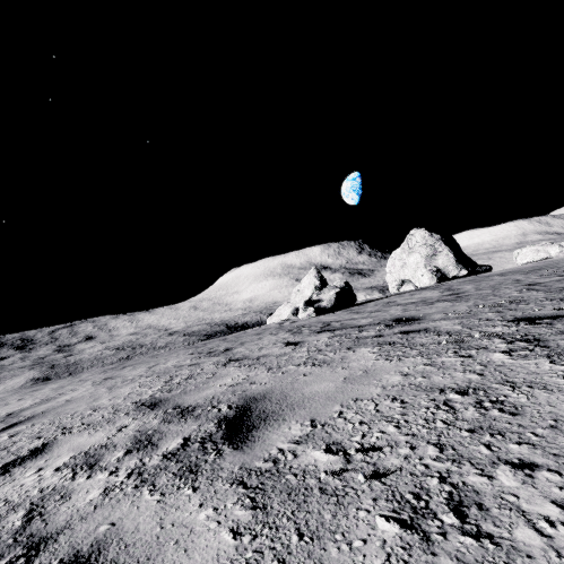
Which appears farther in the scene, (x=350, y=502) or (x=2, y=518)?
(x=2, y=518)

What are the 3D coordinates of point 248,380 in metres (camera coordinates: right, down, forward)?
(-0.37, 1.08, 3.84)

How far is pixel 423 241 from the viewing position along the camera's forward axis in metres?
31.4

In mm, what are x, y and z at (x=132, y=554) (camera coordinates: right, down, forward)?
(-528, 968, 1217)

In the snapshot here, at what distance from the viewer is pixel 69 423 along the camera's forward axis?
12.8ft

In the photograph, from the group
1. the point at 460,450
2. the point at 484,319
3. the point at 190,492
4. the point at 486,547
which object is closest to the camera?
the point at 486,547

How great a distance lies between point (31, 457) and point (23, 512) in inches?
50.9

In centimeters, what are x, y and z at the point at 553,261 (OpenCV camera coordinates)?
(1056, -72, 1409)

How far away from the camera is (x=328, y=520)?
1.18 metres

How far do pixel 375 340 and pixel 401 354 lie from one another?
1124 millimetres

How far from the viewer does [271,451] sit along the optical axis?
1805mm

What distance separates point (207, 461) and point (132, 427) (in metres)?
1.45

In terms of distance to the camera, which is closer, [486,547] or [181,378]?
[486,547]

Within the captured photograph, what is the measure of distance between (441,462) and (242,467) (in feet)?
2.97

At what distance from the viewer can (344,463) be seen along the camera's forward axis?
5.01 feet

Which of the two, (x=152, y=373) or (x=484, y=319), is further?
(x=152, y=373)

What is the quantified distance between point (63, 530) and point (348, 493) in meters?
1.25

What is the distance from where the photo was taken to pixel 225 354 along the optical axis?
289 inches

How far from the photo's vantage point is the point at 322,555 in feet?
3.35

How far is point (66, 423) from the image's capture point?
12.9 ft

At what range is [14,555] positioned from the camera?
1.40m

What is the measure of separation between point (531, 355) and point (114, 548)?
262cm

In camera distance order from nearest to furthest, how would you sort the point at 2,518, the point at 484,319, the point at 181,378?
the point at 2,518 → the point at 484,319 → the point at 181,378
